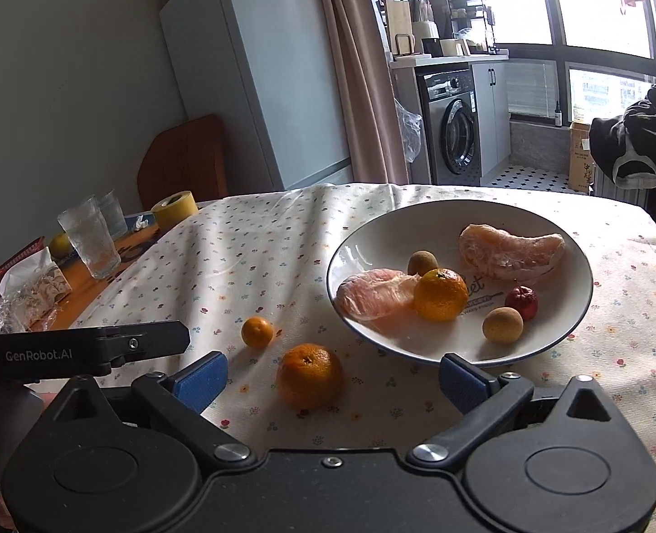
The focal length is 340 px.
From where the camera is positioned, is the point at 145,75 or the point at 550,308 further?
the point at 145,75

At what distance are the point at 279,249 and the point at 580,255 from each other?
31.2cm

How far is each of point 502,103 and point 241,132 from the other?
201.5 cm

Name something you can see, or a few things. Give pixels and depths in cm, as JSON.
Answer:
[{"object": "larger orange", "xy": [310, 374], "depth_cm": 19.0}, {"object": "white bowl", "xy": [561, 292], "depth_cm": 20.4}, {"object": "flowered tablecloth", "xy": [250, 255], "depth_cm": 39.5}, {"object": "smaller orange", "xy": [256, 332], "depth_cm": 25.2}, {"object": "small red fruit", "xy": [521, 302], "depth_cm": 20.4}]

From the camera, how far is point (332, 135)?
113.0 centimetres

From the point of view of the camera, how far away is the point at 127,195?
3.791 ft

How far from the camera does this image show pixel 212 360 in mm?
115

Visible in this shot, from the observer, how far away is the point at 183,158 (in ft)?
3.54

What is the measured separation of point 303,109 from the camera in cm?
101.6

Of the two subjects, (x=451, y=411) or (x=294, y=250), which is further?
(x=294, y=250)

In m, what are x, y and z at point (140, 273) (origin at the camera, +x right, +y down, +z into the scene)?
(-0.257, 0.008, 0.413)

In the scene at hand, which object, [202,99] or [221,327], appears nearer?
[221,327]

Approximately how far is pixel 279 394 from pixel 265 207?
357 mm

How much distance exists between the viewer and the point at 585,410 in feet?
0.21

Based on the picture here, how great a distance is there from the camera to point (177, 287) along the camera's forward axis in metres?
0.37

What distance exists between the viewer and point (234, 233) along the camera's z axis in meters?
0.46

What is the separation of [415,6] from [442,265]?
2557 mm

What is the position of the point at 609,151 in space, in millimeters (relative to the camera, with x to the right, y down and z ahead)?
(869, -364, 730)
